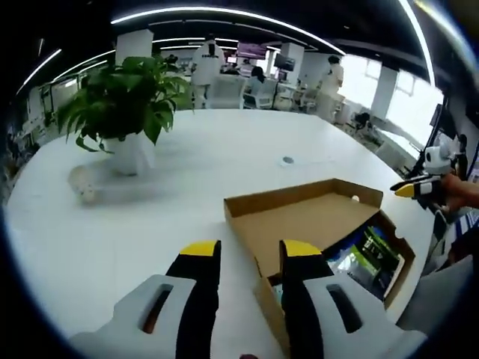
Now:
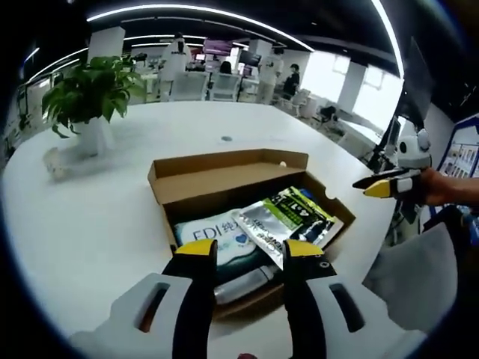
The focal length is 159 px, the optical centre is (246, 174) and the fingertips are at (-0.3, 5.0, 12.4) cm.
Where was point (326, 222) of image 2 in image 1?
[395, 262]
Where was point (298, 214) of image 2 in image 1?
[376, 257]
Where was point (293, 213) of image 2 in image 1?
[372, 257]
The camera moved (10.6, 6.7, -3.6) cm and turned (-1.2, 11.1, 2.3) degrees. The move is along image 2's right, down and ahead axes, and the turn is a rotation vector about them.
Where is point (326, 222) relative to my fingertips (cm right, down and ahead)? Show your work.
In image 1: (395, 262)
Lens distortion: too large to triangulate
Depth ≈ 25.1 cm
Right of the camera ≈ 14.5 cm
Down from the camera ≈ 8.7 cm
From the fingertips = (right, down, depth) - fingertips = (14.5, 8.7, 25.1) - (-0.3, 5.0, 12.4) = (14.8, 3.7, 12.7) cm
Between the fingers? no
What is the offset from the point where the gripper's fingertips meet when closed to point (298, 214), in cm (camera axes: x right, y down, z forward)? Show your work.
In image 1: (376, 257)
Lens distortion: too large to triangulate
Depth ≈ 25.9 cm
Right of the camera ≈ 9.0 cm
Down from the camera ≈ 6.9 cm
From the fingertips = (right, down, depth) - fingertips = (9.0, 6.9, 25.9) - (-0.3, 5.0, 12.4) = (9.3, 1.9, 13.5) cm
Between the fingers? no
